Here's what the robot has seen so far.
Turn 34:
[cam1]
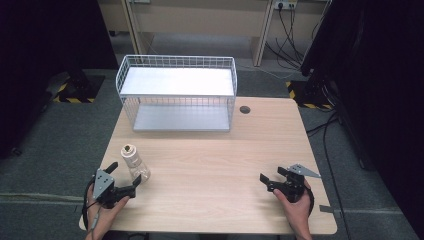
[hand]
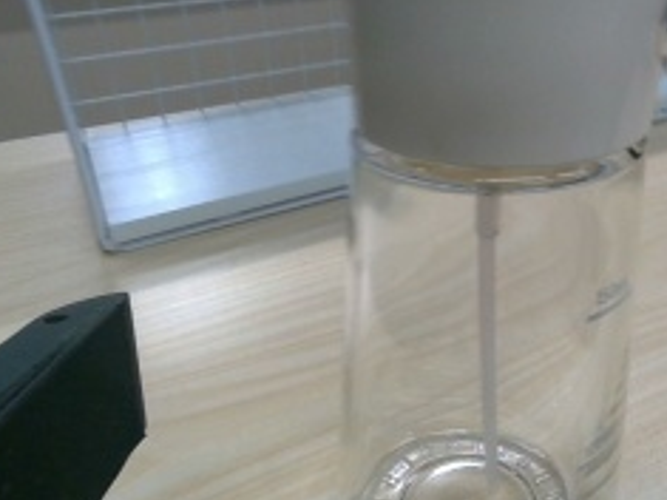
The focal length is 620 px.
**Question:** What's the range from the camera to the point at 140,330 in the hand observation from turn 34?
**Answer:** That's 0.232 metres.

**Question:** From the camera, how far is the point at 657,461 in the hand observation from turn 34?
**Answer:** 0.156 metres, roughly.

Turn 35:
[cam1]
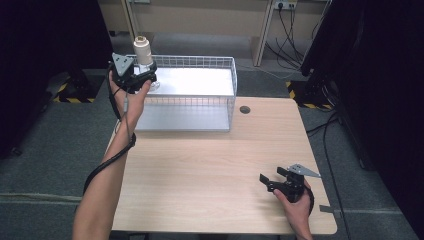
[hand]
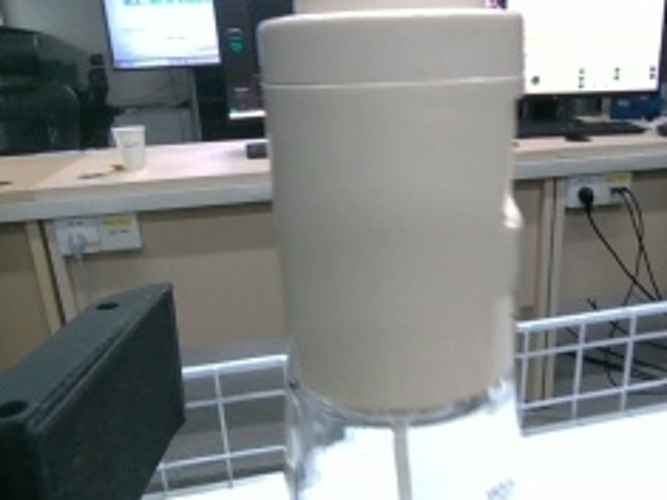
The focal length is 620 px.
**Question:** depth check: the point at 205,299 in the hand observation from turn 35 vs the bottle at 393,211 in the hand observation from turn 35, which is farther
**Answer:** It would be the point at 205,299 in the hand observation from turn 35.

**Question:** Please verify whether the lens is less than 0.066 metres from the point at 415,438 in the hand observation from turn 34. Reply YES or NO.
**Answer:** NO

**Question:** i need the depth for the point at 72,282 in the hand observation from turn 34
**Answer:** That's 0.270 metres.

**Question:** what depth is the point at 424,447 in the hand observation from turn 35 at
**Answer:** 0.103 metres, roughly.

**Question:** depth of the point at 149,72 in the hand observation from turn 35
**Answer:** The camera is 3.832 metres from the point at 149,72 in the hand observation from turn 35.

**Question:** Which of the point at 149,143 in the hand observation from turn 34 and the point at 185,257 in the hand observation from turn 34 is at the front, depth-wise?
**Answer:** The point at 185,257 in the hand observation from turn 34 is the nearer one.

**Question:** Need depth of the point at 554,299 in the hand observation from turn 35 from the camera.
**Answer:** 1.546 metres from the camera.

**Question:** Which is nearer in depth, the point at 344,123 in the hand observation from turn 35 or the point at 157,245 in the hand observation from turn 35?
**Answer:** Pretty sure it's the point at 344,123 in the hand observation from turn 35.

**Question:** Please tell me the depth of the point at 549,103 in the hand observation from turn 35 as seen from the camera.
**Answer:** About 1.753 metres.

